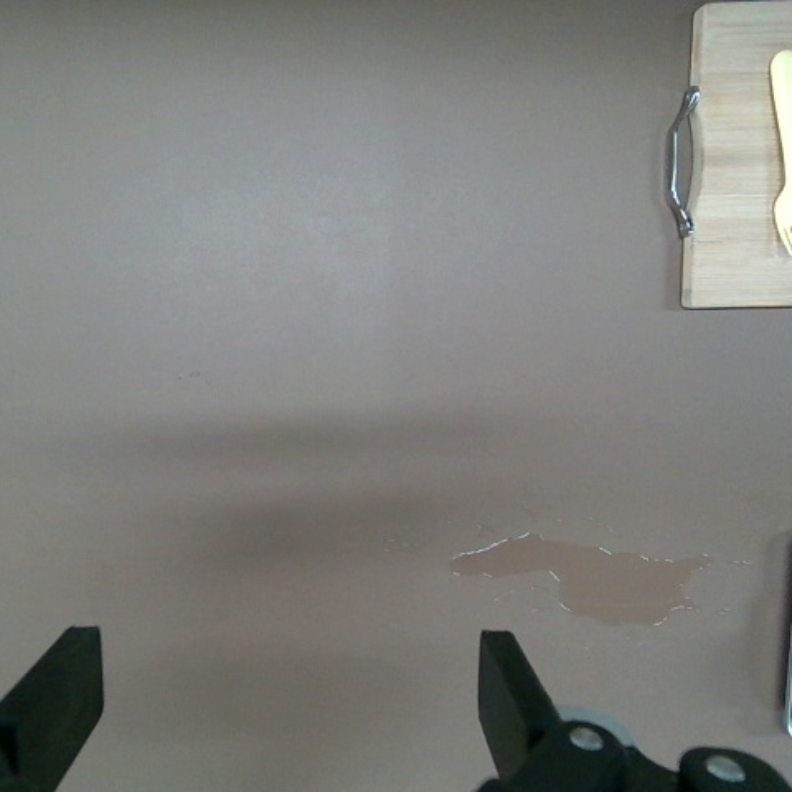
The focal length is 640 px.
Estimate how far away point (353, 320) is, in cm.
53.8
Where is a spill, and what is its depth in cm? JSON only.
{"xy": [609, 586], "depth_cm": 57.9}
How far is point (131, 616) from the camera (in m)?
0.568
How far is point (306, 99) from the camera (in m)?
0.511
